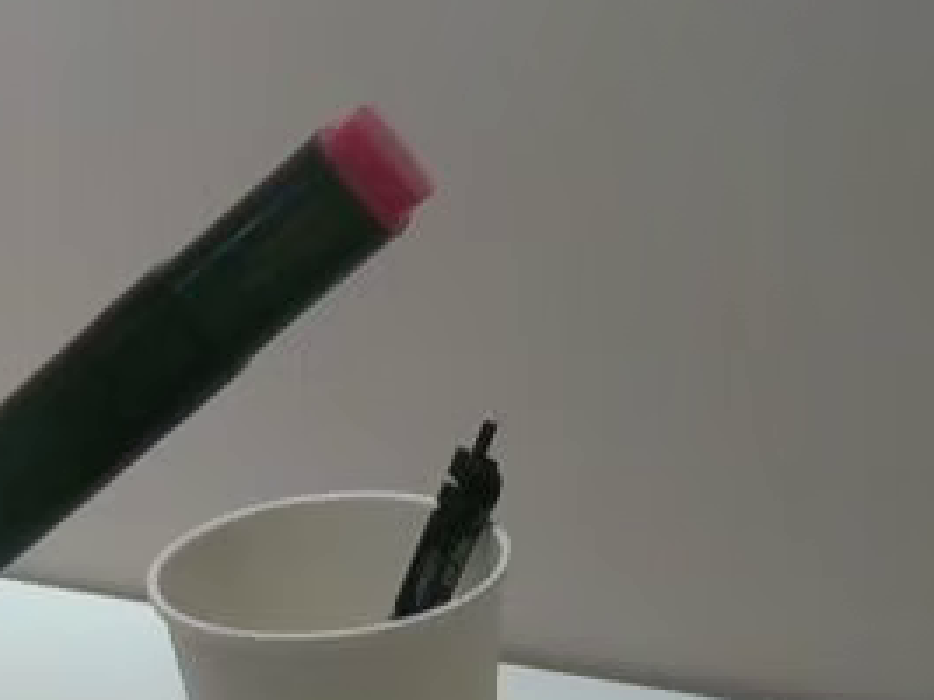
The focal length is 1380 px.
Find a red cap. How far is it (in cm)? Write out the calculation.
Location: (383, 173)
Endpoints: (339, 121), (411, 208)
Size in pixels = √((411 - 339)² + (208 - 121)²) = 113 px
True size ≈ 1.1 cm
Depth = focal length · true size / size in pixels = 1380 · 1.1 / 113 = 13.4 cm
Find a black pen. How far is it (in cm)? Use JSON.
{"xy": [470, 495], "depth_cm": 34.6}
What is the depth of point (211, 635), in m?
0.303
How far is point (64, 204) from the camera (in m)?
0.545
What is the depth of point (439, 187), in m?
0.467
